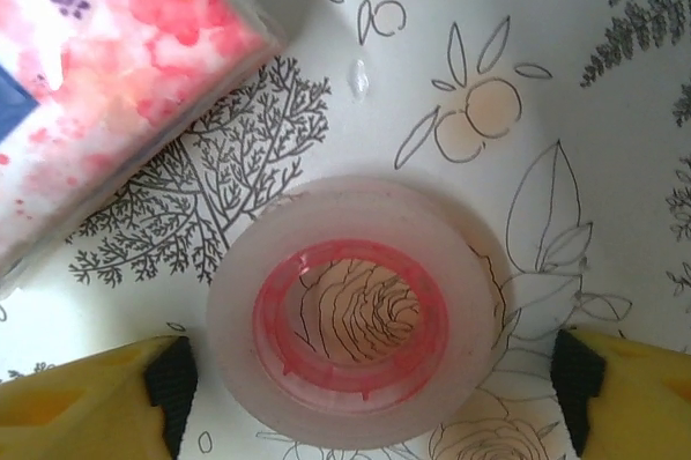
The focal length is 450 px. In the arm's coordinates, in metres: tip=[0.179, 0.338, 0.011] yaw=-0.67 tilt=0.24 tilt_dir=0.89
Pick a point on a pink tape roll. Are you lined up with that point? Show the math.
Pink tape roll: at (358, 310)
Spot straight below the gripper: (373, 354)
Error right in the picture: about -0.002 m
Error up in the picture: about 0.010 m
Picture right, in the arm's axes = (cos(yaw), sin(yaw)) = (cos(-0.67), sin(-0.67)) = (0.784, -0.621)
Picture up, in the arm's axes = (-sin(yaw), cos(yaw)) = (0.621, 0.784)
Move = error right * picture right + error up * picture up = -0.002 * (0.784, -0.621) + 0.010 * (0.621, 0.784) = (0.005, 0.009) m
Goal = tip + move = (0.179, 0.338) + (0.005, 0.009) = (0.184, 0.347) m
Distance to move = sqrt(0.005^2 + 0.009^2) = 0.010 m
Lined up (within 0.02 m)? 0.010 < 0.02, so yes
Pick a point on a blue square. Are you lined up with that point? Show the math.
Blue square: at (8, 104)
Spot straight below the gripper: (373, 354)
Error right in the picture: about -0.044 m
Error up in the picture: about 0.052 m
Picture right, in the arm's axes = (cos(yaw), sin(yaw)) = (cos(-0.67), sin(-0.67)) = (0.784, -0.621)
Picture up, in the arm's axes = (-sin(yaw), cos(yaw)) = (0.621, 0.784)
Move = error right * picture right + error up * picture up = -0.044 * (0.784, -0.621) + 0.052 * (0.621, 0.784) = (-0.002, 0.068) m
Goal = tip + move = (0.179, 0.338) + (-0.002, 0.068) = (0.177, 0.406) m
Distance to move = sqrt((-0.002)^2 + 0.068^2) = 0.068 m
Lined up (within 0.02 m)? 0.068 >= 0.02, so no
